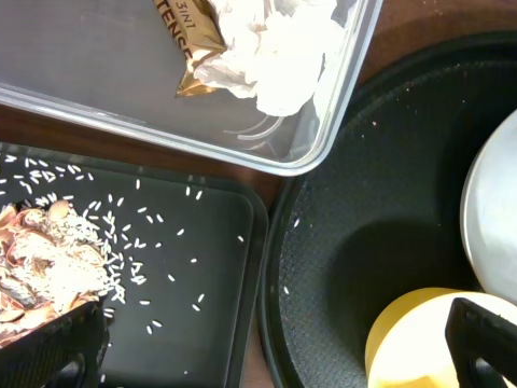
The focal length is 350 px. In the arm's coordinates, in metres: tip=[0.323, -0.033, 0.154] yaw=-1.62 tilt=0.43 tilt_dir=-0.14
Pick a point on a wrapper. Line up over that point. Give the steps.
Wrapper: at (187, 39)
Where the gripper would land: (269, 237)
Error right in the image: about -0.050 m
Error up in the image: about 0.125 m
Image right, in the arm's axes = (cos(yaw), sin(yaw)) = (cos(-1.62), sin(-1.62)) = (-0.049, -0.999)
Image up, in the arm's axes = (-sin(yaw), cos(yaw)) = (0.999, -0.049)
Move = error right * image right + error up * image up = -0.050 * (-0.049, -0.999) + 0.125 * (0.999, -0.049) = (0.127, 0.044) m
Target = tip + move = (0.323, -0.033) + (0.127, 0.044) = (0.450, 0.011) m
Distance to move = sqrt(0.127^2 + 0.044^2) = 0.134 m
Already lined up (within 0.02 m)? 0.134 >= 0.02, so no
